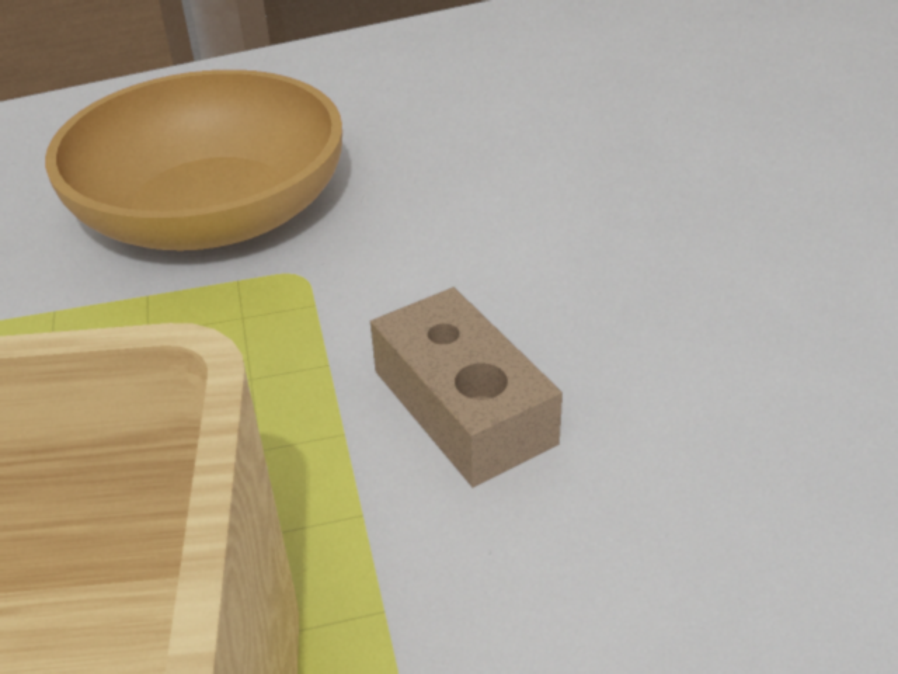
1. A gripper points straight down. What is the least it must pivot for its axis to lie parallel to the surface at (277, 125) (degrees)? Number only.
44
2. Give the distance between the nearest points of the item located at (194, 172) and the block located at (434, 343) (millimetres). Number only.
75
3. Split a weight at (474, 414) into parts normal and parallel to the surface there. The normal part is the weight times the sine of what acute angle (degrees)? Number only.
90
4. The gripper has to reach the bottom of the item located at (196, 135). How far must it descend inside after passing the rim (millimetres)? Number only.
30
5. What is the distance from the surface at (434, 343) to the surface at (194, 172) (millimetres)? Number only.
183
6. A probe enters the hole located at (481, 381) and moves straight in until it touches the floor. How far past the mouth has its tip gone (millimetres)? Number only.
15
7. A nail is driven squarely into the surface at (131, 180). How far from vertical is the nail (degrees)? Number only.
30
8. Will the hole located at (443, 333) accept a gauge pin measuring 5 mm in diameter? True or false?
True
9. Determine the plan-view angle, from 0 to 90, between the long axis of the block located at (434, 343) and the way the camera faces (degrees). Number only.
30
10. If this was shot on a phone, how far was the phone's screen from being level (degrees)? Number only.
49
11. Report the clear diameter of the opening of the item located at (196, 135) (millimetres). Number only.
113
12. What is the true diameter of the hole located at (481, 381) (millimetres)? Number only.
17
